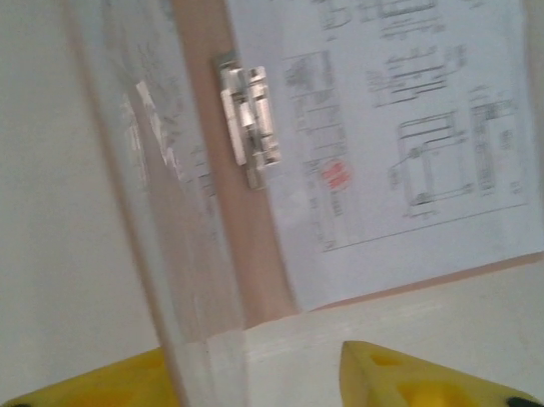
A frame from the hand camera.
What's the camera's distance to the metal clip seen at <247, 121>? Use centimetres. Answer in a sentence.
It's roughly 28.6 cm from the lens.
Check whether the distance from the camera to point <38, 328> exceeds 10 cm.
Yes.
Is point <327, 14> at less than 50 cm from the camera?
Yes.
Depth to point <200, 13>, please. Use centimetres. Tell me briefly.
About 27.4 cm.
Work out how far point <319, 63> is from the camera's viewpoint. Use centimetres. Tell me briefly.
28.6 cm.
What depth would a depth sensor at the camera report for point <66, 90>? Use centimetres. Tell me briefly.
Roughly 27.1 cm.
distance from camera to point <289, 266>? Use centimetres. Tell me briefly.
About 30.3 cm.
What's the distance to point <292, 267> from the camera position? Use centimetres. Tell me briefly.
30.3 cm from the camera.
